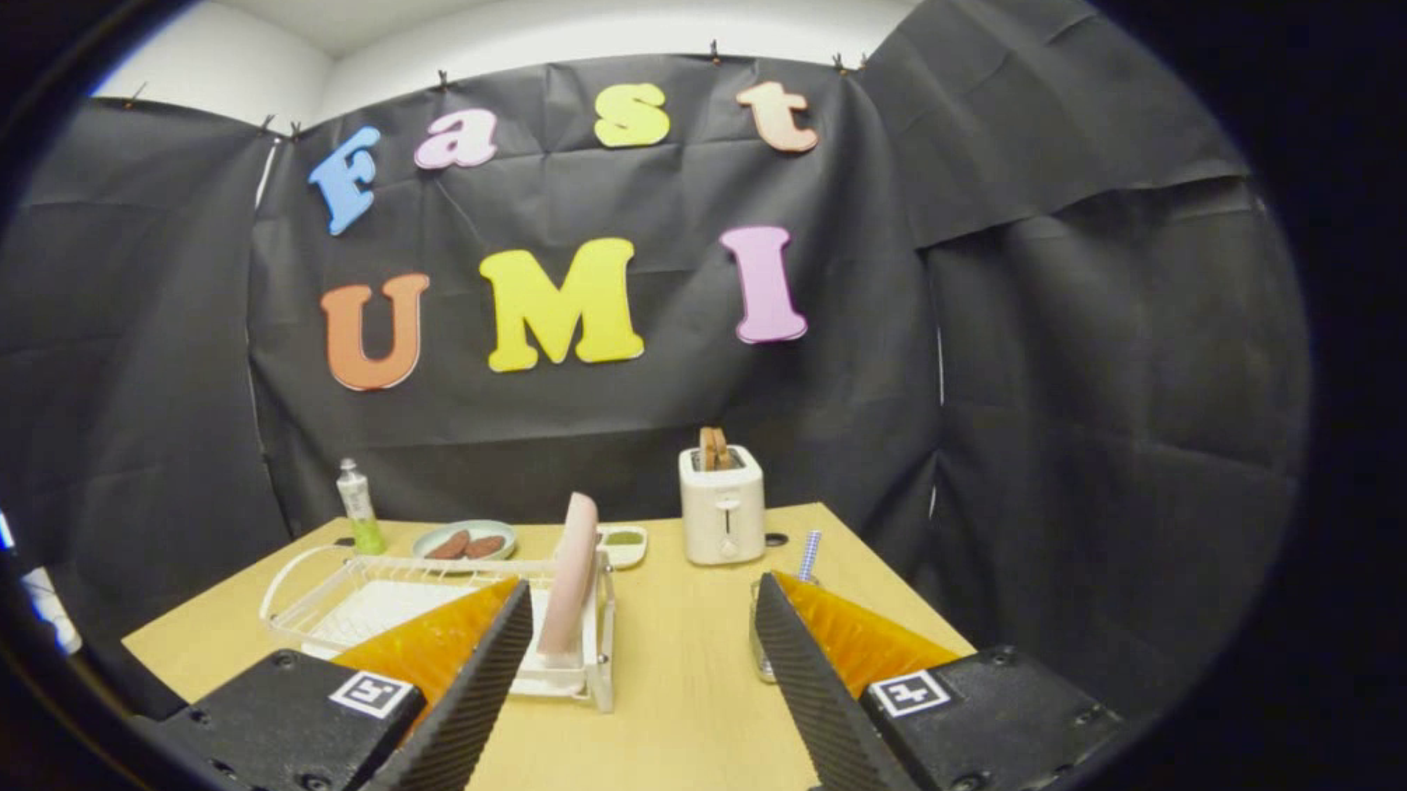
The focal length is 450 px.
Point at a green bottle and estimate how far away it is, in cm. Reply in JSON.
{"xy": [359, 507], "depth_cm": 68.7}
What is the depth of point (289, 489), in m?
0.925
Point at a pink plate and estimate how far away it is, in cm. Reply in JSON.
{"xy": [576, 570], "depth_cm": 36.3}
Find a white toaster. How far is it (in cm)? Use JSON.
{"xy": [721, 507], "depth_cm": 65.1}
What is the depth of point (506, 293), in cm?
94.2
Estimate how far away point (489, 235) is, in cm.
92.4
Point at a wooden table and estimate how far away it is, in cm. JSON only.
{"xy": [672, 717], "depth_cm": 32.1}
